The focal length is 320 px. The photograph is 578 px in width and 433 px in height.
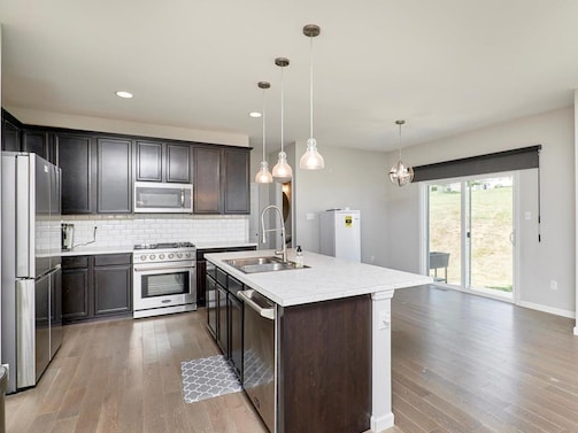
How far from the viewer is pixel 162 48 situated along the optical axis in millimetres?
2745

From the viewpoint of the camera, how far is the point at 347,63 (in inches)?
113

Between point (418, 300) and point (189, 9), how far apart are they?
462cm

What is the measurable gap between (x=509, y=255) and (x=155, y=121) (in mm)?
5690

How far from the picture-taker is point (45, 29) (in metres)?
2.54

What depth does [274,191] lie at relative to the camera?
24.1ft

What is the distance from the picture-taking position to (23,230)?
2609 millimetres

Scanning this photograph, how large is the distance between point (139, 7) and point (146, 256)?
9.70 feet

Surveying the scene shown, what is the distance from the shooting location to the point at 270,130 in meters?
5.30

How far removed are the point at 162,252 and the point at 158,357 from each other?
1554 millimetres

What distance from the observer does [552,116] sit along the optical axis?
398 centimetres

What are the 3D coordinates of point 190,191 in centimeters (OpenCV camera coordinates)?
(-148, -38, 501)

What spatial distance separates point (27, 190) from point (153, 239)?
2.52m

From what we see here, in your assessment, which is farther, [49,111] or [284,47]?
[49,111]

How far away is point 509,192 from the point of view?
4585 millimetres

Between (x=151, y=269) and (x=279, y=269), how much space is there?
2.33 meters

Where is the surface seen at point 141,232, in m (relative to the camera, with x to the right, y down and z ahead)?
(-2.18, 0.24, 5.01)

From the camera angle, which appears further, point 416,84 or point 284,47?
point 416,84

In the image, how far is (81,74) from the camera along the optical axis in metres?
3.30

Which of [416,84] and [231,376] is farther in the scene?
[416,84]

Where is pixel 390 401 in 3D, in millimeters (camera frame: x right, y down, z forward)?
(652, 1183, 1986)

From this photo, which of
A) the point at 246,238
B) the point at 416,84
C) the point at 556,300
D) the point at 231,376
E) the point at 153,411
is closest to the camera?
the point at 153,411

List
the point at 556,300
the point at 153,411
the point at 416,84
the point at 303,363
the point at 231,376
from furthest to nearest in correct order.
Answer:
the point at 556,300 > the point at 416,84 > the point at 231,376 > the point at 153,411 > the point at 303,363
